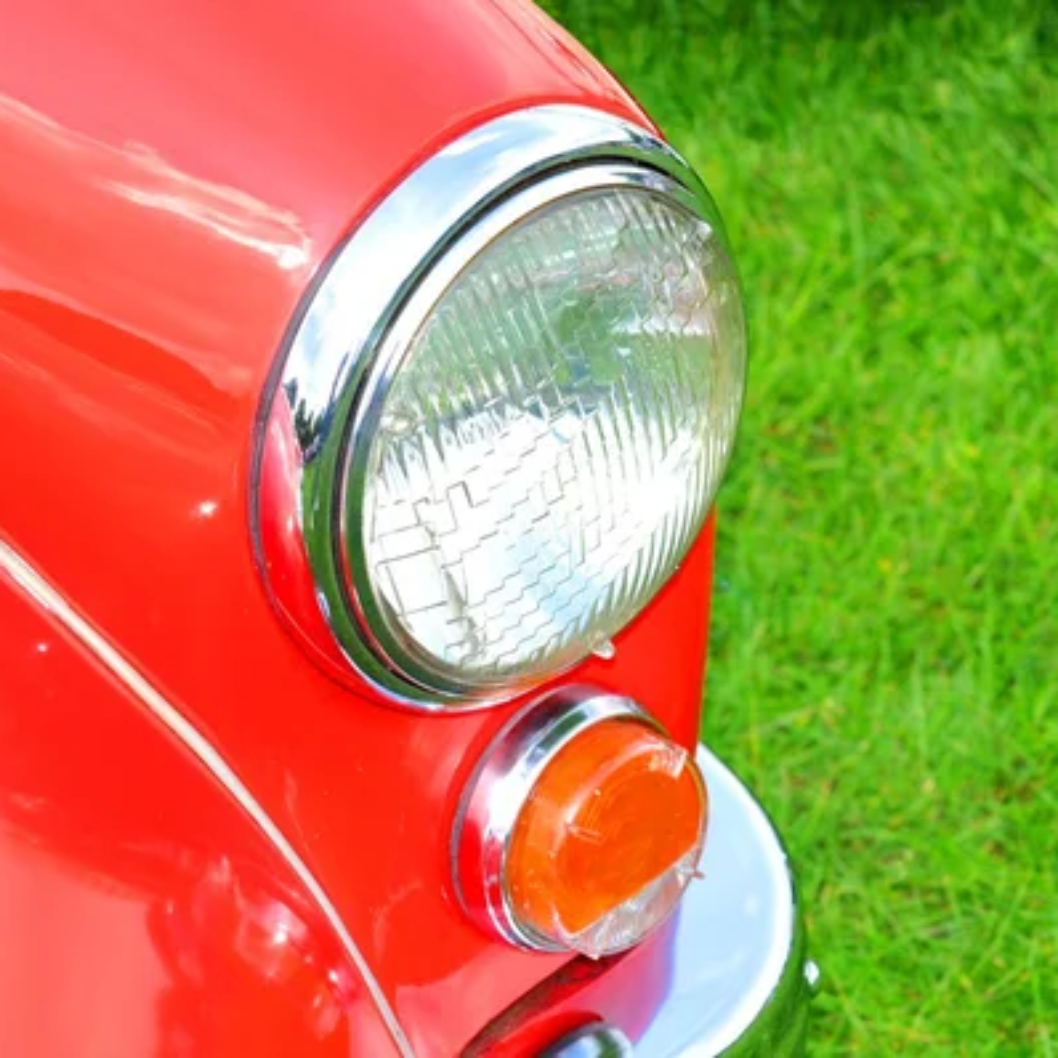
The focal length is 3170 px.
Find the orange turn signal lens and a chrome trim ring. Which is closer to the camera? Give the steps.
Orange turn signal lens: at (580, 828), depth ≈ 104.7 cm
Chrome trim ring: at (373, 352), depth ≈ 94.1 cm
Comparison: 94.1 < 104.7
Closer: chrome trim ring
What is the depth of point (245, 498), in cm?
95.1
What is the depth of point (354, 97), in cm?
96.2
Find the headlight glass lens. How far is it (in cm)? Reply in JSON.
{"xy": [548, 434], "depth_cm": 99.6}
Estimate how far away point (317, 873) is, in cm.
100.5
